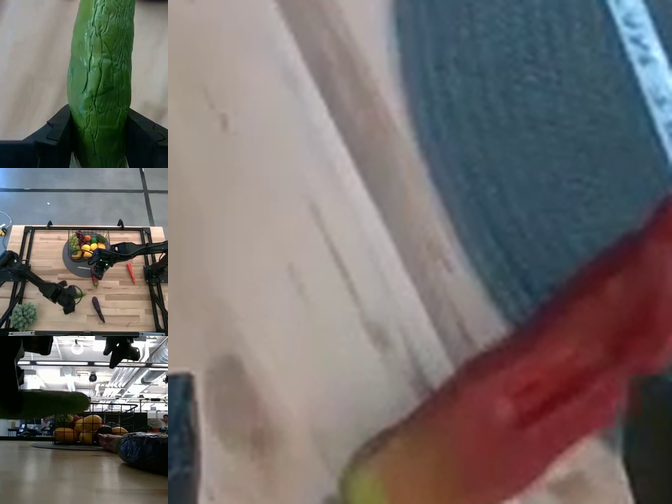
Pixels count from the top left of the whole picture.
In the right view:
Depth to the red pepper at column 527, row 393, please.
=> 28 centimetres
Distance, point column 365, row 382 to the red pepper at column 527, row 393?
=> 6 centimetres
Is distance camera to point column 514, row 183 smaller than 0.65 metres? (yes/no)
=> yes
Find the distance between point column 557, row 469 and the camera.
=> 31 centimetres
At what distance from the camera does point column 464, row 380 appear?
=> 29 centimetres
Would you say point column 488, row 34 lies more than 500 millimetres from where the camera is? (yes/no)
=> no
